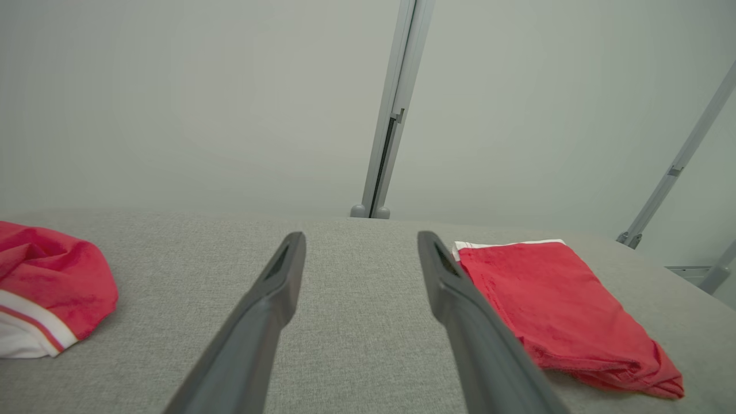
Quick one: depth of pixel (378, 259)? A rough figure will do.
=> Approx. 34 centimeters
what is distance of pixel (94, 195) to the camera
A rough figure will do.
=> Approx. 64 centimeters
distance from pixel (94, 195) to pixel (430, 253)? A rough figure will do.
=> Approx. 86 centimeters
the depth at pixel (375, 134)? A rough figure will do.
=> Approx. 70 centimeters
Along the viewing direction, how far away is pixel (367, 200)? A rough figure will do.
=> Approx. 79 centimeters
Estimate the camera's range to pixel (668, 328). A rough figure will do.
=> Approx. 32 centimeters
I wonder if pixel (430, 253) is further away from the camera than pixel (681, 311).
=> No
